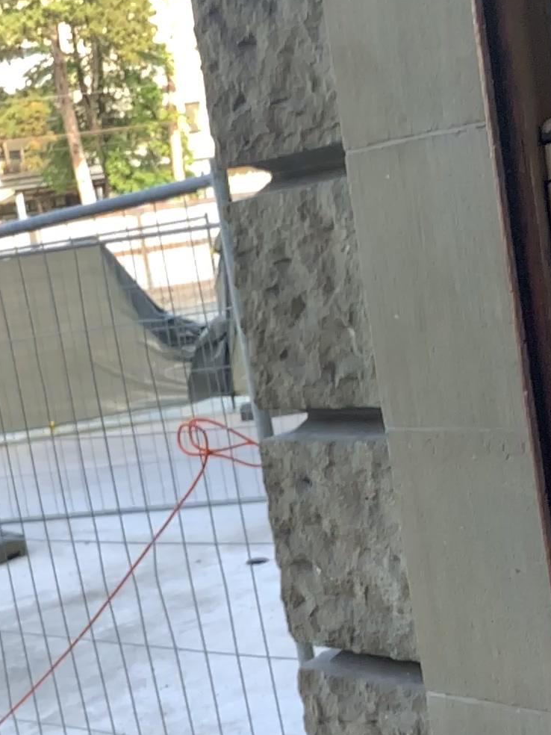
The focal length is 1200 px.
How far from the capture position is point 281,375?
248cm

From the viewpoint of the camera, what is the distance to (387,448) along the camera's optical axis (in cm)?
231

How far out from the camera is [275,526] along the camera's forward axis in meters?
2.56

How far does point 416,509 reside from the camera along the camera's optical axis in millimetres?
2266

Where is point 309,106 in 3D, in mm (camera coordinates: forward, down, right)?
(2313, -500, 64)

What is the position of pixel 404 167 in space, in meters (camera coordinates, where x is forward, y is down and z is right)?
(2.11, -0.35, 0.22)

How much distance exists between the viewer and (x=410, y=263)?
84.4 inches

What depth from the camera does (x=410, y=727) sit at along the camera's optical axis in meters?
2.44

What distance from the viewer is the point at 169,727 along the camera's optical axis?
15.1ft

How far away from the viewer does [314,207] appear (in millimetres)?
2365

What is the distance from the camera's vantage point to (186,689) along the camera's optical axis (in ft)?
16.3
